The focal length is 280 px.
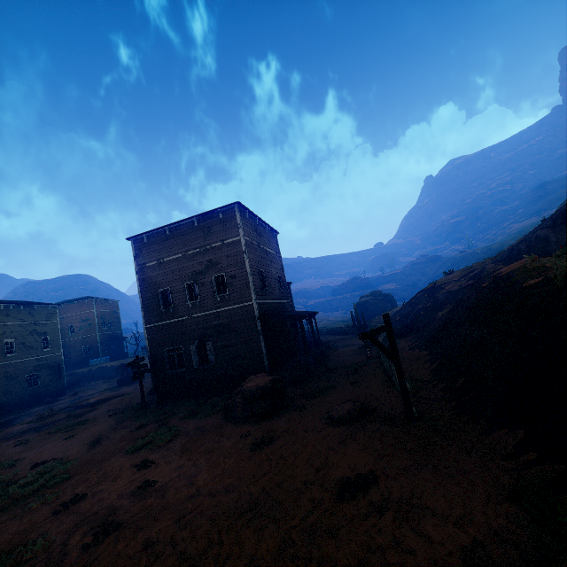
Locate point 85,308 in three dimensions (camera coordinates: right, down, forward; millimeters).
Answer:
(-33329, 4250, 47719)

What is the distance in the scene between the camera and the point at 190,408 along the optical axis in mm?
14586

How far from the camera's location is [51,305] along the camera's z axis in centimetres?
3512

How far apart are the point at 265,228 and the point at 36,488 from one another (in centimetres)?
1819

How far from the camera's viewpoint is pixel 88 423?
16.9 meters

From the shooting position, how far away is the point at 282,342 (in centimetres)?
1962

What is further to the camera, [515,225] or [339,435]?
[515,225]

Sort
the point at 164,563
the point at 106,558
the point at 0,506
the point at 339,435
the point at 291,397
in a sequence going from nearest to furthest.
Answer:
1. the point at 164,563
2. the point at 106,558
3. the point at 339,435
4. the point at 0,506
5. the point at 291,397

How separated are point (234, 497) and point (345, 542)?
290 centimetres

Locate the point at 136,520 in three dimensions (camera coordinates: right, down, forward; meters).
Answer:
(-3.29, 5.32, 6.36)

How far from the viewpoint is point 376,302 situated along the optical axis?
54.7 meters

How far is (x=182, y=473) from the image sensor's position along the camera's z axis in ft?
26.6

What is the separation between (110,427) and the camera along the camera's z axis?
48.0 feet

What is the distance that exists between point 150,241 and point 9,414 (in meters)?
25.1

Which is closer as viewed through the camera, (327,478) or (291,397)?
(327,478)

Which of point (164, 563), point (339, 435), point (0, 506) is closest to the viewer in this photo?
point (164, 563)

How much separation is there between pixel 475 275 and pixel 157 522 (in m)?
26.7

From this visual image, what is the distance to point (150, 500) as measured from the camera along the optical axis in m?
7.06

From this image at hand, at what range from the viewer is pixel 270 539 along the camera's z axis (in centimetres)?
502

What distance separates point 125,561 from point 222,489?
2.20 meters

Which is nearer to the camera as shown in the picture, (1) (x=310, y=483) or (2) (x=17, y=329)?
(1) (x=310, y=483)

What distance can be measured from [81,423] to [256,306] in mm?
13088

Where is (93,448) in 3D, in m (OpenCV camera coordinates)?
(-8.03, 6.98, 11.98)
